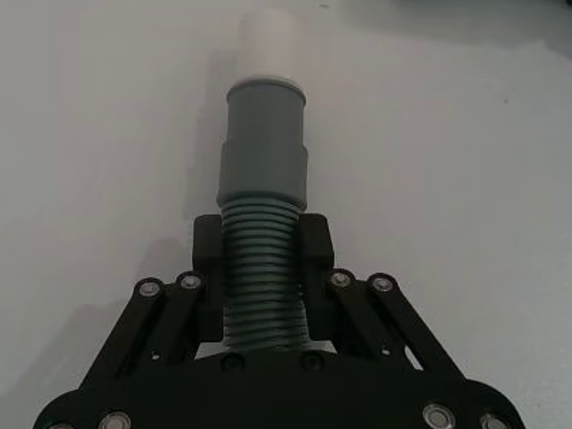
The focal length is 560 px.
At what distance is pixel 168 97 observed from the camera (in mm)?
155

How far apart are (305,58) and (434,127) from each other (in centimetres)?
4.3

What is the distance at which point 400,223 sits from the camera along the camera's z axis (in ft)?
0.501

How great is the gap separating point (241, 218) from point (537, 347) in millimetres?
81

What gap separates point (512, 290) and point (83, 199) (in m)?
0.114

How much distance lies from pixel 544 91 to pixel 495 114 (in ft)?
0.064

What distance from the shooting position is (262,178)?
147mm

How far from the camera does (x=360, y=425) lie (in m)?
0.094

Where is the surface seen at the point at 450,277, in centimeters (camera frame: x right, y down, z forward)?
(4.2, 1.6, 15.0)

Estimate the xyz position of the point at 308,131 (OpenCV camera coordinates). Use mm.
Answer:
(6, -24, 158)

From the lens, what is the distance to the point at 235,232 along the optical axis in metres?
0.146

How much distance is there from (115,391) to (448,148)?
0.112 meters

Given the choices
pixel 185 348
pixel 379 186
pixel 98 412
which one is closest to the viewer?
pixel 98 412

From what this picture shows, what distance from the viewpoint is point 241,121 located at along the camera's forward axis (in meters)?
0.153

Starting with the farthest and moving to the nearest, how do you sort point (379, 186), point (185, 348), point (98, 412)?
point (379, 186), point (185, 348), point (98, 412)

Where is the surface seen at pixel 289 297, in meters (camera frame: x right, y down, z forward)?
(0.001, 0.021, 0.145)

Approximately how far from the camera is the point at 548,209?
0.530ft

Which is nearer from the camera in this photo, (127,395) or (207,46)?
(127,395)

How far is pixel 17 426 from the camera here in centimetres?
12.2

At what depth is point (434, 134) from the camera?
0.164 m

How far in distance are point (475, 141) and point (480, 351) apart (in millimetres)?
59

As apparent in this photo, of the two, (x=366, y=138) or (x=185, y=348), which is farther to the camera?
(x=366, y=138)

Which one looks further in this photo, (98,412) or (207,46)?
(207,46)
